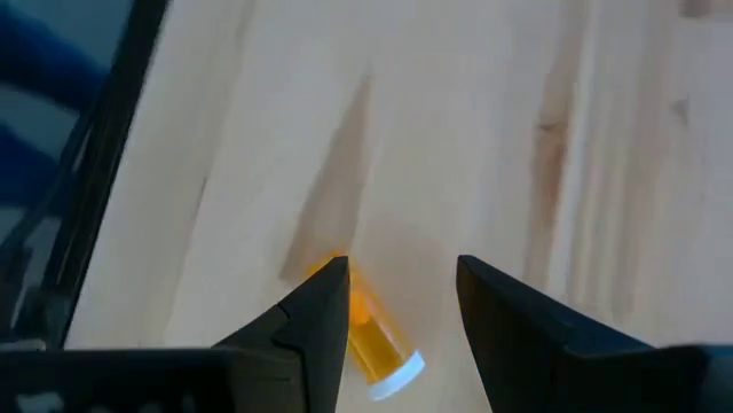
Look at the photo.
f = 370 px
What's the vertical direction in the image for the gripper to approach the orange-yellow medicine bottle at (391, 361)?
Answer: Down.
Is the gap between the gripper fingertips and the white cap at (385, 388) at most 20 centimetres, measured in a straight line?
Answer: Yes.
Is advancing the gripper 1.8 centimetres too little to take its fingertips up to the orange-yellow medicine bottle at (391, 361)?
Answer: Yes.
